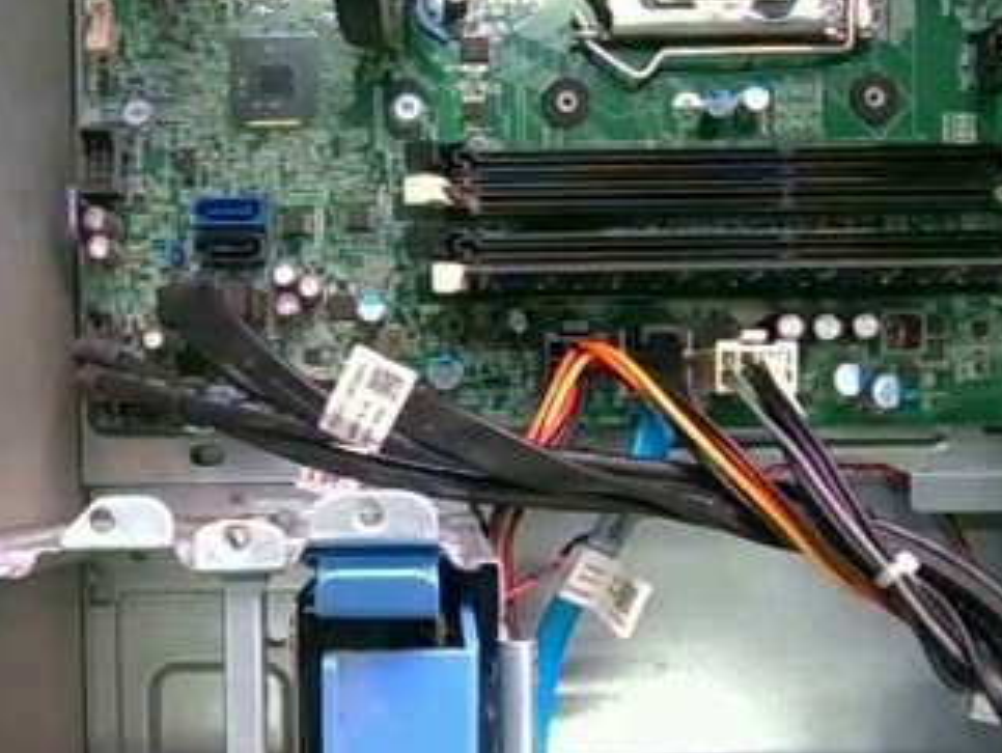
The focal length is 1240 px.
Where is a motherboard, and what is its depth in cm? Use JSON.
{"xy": [496, 51], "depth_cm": 30.0}
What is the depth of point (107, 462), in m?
0.313
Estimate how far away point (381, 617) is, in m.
0.164
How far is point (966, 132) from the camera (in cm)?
29.8
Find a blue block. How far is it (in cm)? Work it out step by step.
Position in the image: (399, 707)
Opposite edges: (322, 728), (477, 728)
Size in pixels = 477 - 322 = 155 px
Physical size ~ 2.1 cm
Depth = focal length * physical size / size in pixels = 1240 * 2.1 / 155 = 16.8 cm
